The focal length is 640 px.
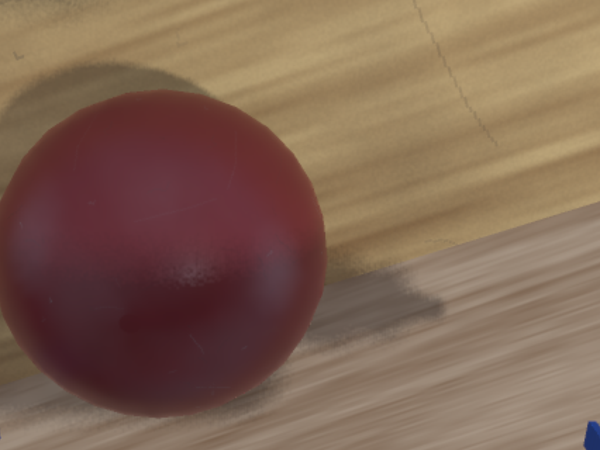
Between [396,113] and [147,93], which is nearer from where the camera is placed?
[147,93]

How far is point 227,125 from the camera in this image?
99 millimetres

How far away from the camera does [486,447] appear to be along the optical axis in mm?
164

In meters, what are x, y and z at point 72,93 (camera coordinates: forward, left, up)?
(0.134, 0.047, 0.027)

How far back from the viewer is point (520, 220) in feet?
0.470

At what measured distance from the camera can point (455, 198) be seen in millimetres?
142

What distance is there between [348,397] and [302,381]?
12 mm

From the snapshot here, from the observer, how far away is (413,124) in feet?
0.448

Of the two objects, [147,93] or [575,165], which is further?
[575,165]

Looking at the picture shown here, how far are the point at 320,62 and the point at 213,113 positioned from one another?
40mm

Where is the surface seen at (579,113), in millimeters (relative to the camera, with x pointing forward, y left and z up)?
(136, -60, 24)

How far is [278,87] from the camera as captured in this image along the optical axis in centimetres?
13.4

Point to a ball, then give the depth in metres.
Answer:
(158, 253), 0.087 metres

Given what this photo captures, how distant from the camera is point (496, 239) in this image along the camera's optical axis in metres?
0.147

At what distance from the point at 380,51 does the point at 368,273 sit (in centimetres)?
5.0

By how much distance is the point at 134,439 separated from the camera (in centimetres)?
16.2

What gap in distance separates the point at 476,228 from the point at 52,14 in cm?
10.0
